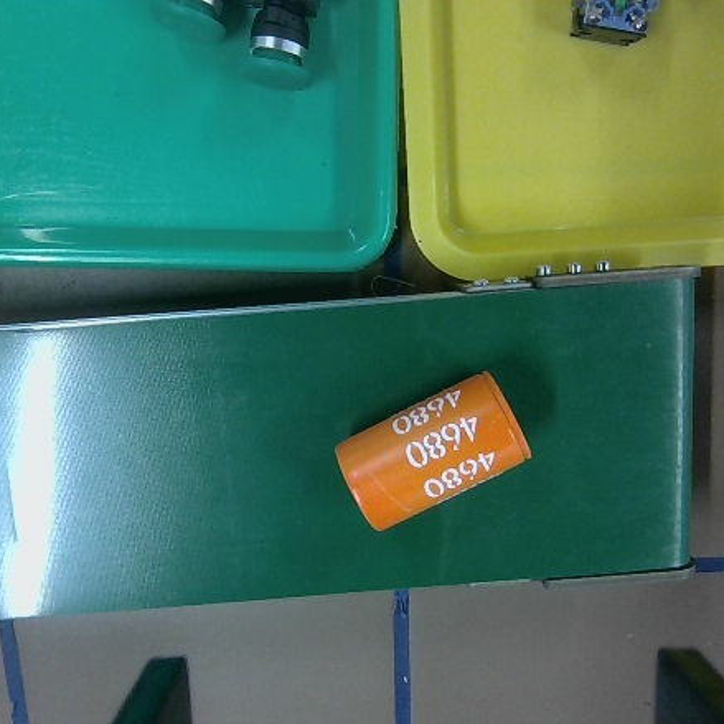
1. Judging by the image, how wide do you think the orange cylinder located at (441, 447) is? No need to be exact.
5cm
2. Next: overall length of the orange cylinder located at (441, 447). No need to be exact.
8cm
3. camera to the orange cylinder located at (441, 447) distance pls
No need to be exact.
35cm
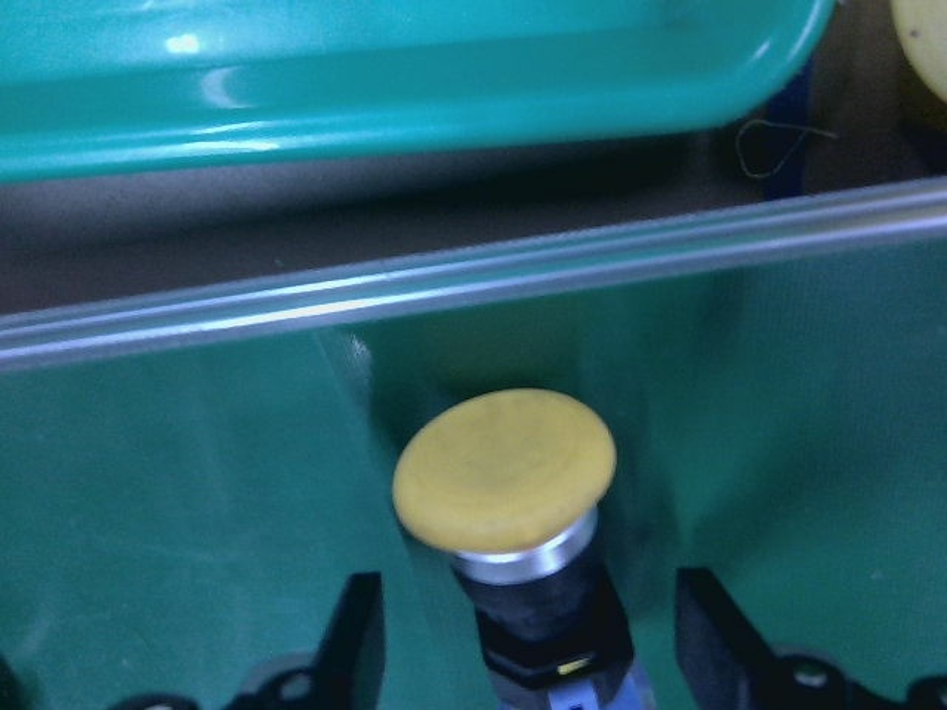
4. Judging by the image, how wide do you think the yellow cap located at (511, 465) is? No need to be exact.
4cm
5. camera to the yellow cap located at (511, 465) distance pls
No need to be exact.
12cm
